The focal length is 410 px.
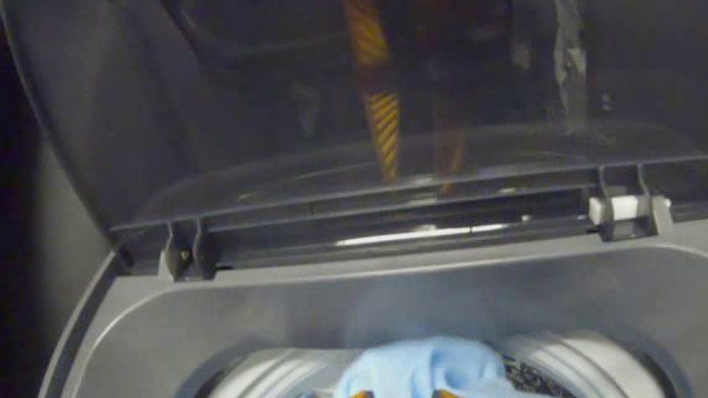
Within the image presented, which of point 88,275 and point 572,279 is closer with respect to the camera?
point 572,279

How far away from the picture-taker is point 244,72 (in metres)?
0.159

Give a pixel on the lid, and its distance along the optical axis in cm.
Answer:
(372,20), 13.9 cm

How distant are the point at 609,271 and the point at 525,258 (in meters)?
0.040

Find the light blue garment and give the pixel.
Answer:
(422, 381)

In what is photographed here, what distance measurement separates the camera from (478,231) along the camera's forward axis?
0.598 feet

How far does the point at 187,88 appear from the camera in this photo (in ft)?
0.544

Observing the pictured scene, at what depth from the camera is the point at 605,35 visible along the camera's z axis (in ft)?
0.406

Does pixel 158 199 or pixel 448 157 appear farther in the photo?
pixel 158 199

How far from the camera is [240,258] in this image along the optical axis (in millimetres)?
219

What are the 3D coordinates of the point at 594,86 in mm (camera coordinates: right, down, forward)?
(93, -55, 137)

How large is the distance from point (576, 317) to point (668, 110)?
0.122 metres

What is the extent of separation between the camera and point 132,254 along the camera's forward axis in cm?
23.2

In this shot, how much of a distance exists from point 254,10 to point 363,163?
0.291 feet

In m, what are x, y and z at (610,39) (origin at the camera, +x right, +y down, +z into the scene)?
(0.095, -0.075, 0.124)

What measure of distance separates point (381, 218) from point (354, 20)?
0.340 ft

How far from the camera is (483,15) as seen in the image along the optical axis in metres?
0.130

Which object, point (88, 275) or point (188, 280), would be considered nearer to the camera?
point (188, 280)

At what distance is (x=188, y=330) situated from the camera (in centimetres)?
21.3
